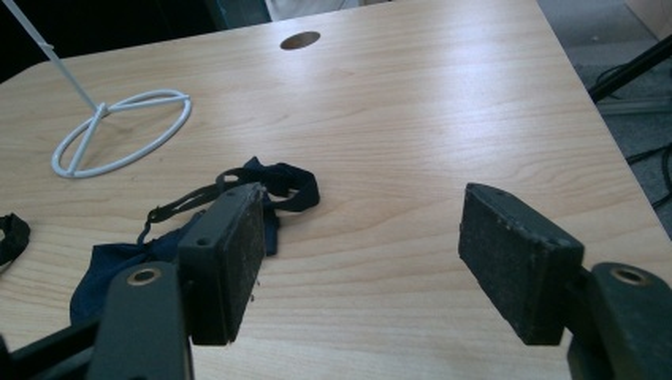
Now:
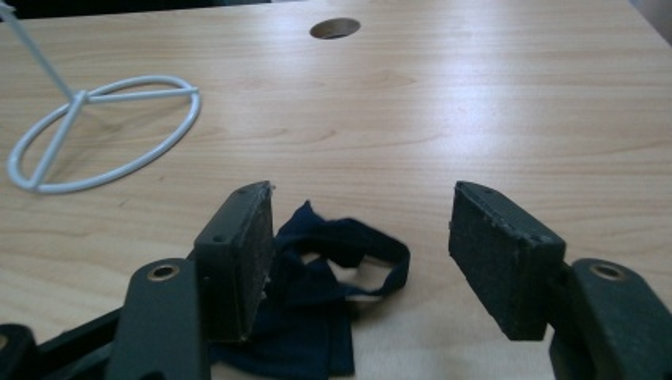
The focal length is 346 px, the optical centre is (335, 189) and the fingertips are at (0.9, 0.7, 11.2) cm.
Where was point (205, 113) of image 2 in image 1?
[195, 113]
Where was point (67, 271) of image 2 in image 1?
[96, 222]
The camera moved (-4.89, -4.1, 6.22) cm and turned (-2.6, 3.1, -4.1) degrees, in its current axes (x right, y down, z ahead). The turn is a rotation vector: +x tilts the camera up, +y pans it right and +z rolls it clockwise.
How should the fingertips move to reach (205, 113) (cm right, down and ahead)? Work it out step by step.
Same point in image 1: (195, 113)
Lens distortion: small
With the camera's turn undone = (195, 113) rotated by (2.6, -3.1, 4.1) degrees = (178, 83)
Shift in y = 83 - 113 = -30 px
Pixels from centre = 83 - 189 = -106 px
Depth = (focal length · move down - pixels from centre · move ahead) / shift = (346 · (-4.1) - (-106) · 6.22) / (-30) = (-1418.6 - (-659.32)) / (-30) = -759.28 / (-30) = 25.3 cm
Right of the camera = (x - centre x) · depth / focal length = (205 - 335) · 25.3 / 346 = -9.5 cm
Down from the camera = (y - centre y) · depth / focal length = (113 - 189) · 25.3 / 346 = -5.6 cm
From the fingertips = (right, down, depth) - fingertips = (-9.5, -5.6, 25.3) - (0.9, 0.7, 11.2) = (-10.4, -6.3, 14.1) cm
Between the fingers? no
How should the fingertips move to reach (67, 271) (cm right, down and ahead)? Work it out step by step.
Same point in image 1: (96, 222)
Lens distortion: small
With the camera's turn undone = (96, 222) rotated by (2.6, -3.1, 4.1) degrees = (67, 189)
Shift in y = 189 - 271 = -82 px
Pixels from centre = 189 - 189 = 0 px
Depth = (focal length · move down - pixels from centre · move ahead) / shift = (346 · (-4.1) - 0 · 6.22) / (-82) = (-1418.6 - 0) / (-82) = -1418.6 / (-82) = 17.3 cm
Right of the camera ≈ -13.6 cm
Down from the camera ≈ 4.2 cm
From the fingertips = (right, down, depth) - fingertips = (-13.6, 4.2, 17.3) - (0.9, 0.7, 11.2) = (-14.5, 3.5, 6.1) cm
Between the fingers? no
